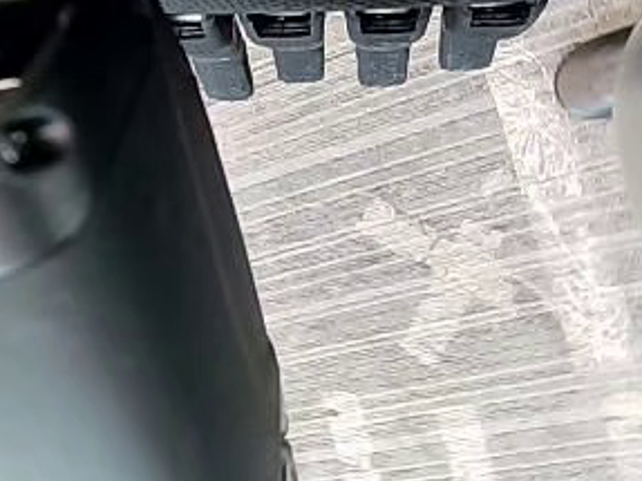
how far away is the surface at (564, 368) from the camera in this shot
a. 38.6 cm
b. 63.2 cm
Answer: b
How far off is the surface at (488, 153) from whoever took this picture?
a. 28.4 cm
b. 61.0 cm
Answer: b
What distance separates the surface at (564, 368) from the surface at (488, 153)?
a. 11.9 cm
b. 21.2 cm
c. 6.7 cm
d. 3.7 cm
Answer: b
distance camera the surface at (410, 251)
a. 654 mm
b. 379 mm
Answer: a
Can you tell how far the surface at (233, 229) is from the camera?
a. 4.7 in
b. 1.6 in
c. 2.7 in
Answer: c
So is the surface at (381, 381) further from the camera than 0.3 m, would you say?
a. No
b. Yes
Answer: b
